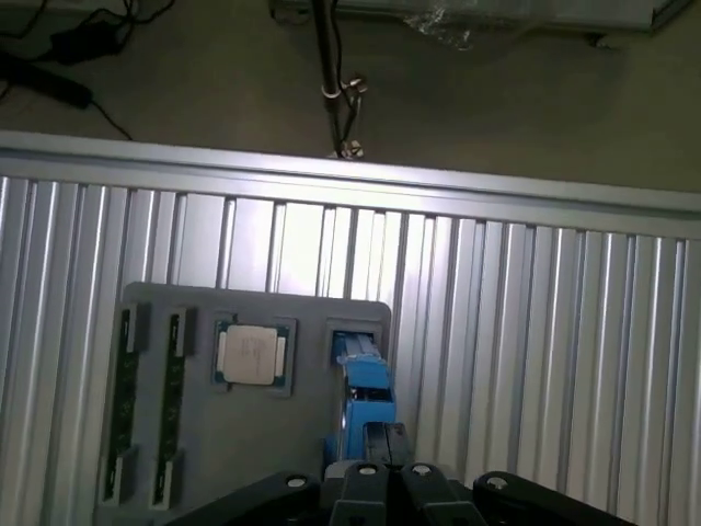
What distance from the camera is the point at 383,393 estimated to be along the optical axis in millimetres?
180

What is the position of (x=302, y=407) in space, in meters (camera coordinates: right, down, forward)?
(-0.035, 0.104, 0.323)

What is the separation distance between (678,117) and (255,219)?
4.477 ft

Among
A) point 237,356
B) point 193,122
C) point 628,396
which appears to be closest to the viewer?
point 237,356

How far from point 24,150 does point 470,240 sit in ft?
1.19

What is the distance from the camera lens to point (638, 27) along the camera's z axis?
1131 mm

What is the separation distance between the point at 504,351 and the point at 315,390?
0.487 feet

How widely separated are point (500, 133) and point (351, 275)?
100.7 centimetres

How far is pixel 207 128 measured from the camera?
1184 millimetres

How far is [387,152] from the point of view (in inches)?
45.87

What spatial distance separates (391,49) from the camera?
1186 mm

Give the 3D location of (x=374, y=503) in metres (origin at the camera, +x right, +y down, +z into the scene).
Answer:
(0.005, 0.049, 0.090)

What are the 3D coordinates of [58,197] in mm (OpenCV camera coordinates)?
(-232, -56, 340)

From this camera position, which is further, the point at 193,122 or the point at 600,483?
the point at 193,122

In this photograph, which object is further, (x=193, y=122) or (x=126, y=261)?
(x=193, y=122)

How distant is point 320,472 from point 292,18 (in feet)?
4.01

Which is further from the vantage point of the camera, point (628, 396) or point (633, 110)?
point (633, 110)

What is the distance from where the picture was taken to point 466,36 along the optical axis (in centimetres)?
109.6

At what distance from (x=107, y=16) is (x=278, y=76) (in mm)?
502

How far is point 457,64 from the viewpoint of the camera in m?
1.19

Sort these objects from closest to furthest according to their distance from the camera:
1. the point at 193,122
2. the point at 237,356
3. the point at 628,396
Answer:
the point at 237,356 < the point at 628,396 < the point at 193,122

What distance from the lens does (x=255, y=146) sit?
1182 millimetres

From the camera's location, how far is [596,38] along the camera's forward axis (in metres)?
1.20
